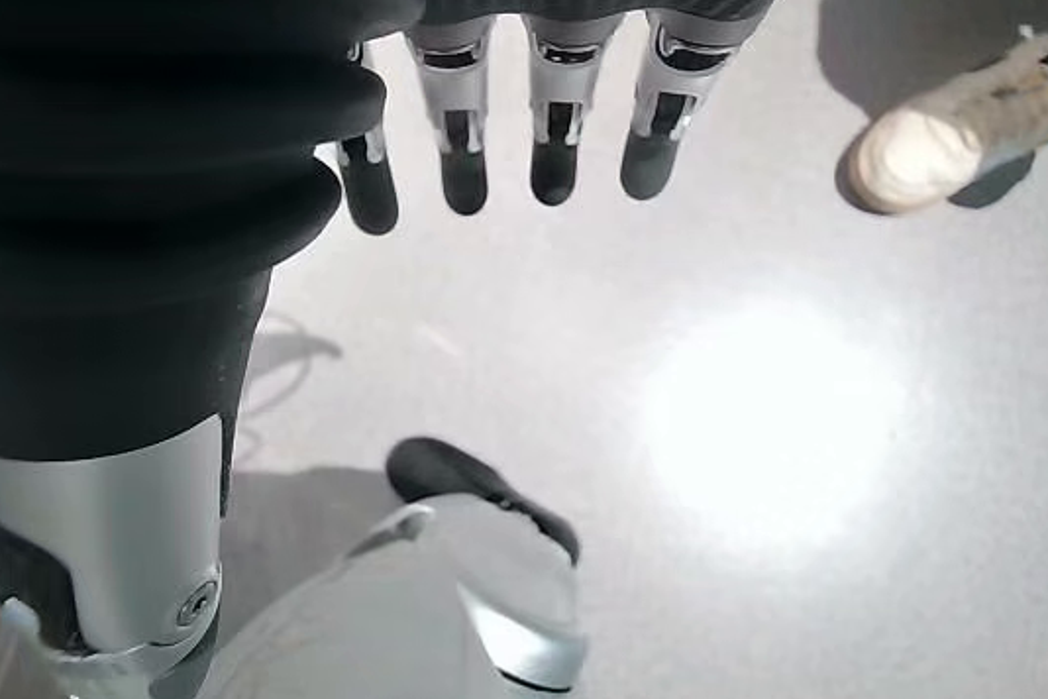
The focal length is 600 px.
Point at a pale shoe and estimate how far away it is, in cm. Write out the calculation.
Position in the image: (941, 142)
Opposite edges: (936, 87), (986, 173)
Size in the image = sqrt((986 - 936)**2 + (173 - 87)**2) = 99 px
Actual size ~ 9.0 cm
Depth = focal length * actual size / size in the image = 600 * 9.0 / 99 = 54.5 cm
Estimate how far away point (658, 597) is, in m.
0.539
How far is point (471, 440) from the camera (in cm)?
57.6
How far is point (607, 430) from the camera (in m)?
0.567
